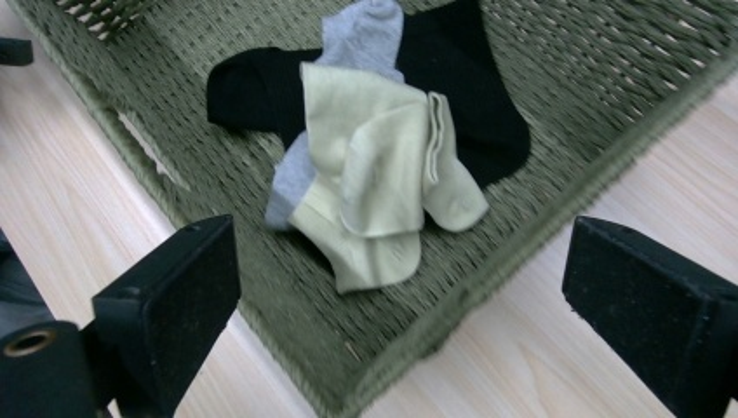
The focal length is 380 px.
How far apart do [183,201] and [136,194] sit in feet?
0.506

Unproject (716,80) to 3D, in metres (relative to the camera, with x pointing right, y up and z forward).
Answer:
(0.143, 0.052, 0.154)

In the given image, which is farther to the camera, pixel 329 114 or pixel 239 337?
pixel 239 337

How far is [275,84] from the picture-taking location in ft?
0.977

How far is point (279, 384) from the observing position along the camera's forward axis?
27.0cm

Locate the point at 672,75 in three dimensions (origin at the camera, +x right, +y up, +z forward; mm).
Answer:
(169, 74, 208)

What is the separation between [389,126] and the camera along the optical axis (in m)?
0.242

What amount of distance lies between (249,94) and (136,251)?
0.520 feet

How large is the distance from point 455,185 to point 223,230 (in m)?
0.201

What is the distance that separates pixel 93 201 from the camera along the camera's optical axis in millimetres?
325

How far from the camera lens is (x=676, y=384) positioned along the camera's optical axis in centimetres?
6.6

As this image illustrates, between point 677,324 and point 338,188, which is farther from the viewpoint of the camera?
point 338,188

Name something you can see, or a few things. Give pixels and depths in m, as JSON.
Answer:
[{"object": "grey sock", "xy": [362, 33], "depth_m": 0.291}]

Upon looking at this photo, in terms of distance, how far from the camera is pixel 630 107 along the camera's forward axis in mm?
247

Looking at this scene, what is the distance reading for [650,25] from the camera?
202 millimetres

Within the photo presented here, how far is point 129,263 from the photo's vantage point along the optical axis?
0.307 meters

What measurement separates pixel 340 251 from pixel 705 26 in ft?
0.750
